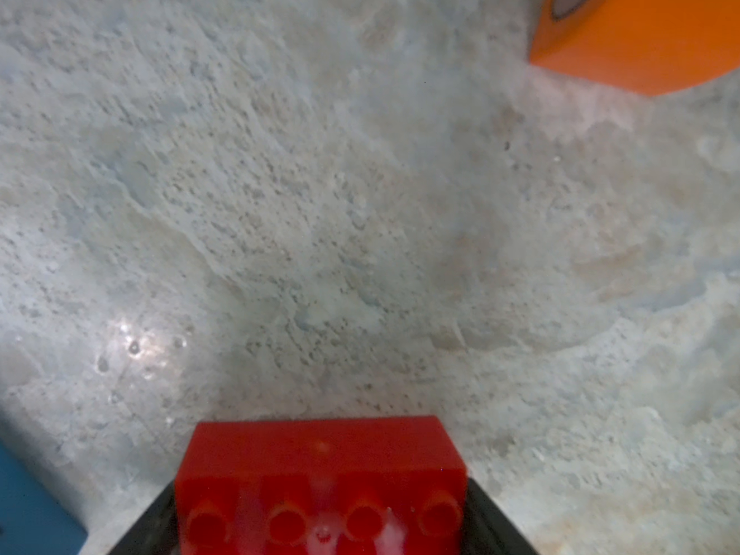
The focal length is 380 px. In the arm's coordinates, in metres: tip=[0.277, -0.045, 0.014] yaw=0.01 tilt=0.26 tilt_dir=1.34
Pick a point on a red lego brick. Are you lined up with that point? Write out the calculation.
Red lego brick: pixel (321, 494)
Where the gripper would land: (322, 491)
Error right in the picture: about -0.001 m
Error up in the picture: about 0.010 m
Picture right, in the arm's axes = (cos(yaw), sin(yaw)) = (cos(0.01), sin(0.01)) = (1.000, 0.010)
Picture up, in the arm's axes = (-sin(yaw), cos(yaw)) = (-0.010, 1.000)
Move = error right * picture right + error up * picture up = -0.001 * (1.000, 0.010) + 0.010 * (-0.010, 1.000) = (-0.001, 0.010) m
Target = tip + move = (0.277, -0.045) + (-0.001, 0.010) = (0.276, -0.035) m
Length of the move = sqrt((-0.001)^2 + 0.010^2) = 0.010 m
Lined up (within 0.02 m)? 0.010 < 0.02, so yes
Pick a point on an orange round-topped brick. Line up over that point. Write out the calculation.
Orange round-topped brick: pixel (698, 6)
Where the gripper would land: (322, 491)
Error right in the picture: about 0.061 m
Error up in the picture: about 0.096 m
Picture right, in the arm's axes = (cos(yaw), sin(yaw)) = (cos(0.01), sin(0.01)) = (1.000, 0.010)
Picture up, in the arm's axes = (-sin(yaw), cos(yaw)) = (-0.010, 1.000)
Move = error right * picture right + error up * picture up = 0.061 * (1.000, 0.010) + 0.096 * (-0.010, 1.000) = (0.060, 0.097) m
Target = tip + move = (0.277, -0.045) + (0.060, 0.097) = (0.337, 0.052) m
Length of the move = sqrt(0.060^2 + 0.097^2) = 0.114 m
Lined up already (within 0.02 m)? 0.114 >= 0.02, so no
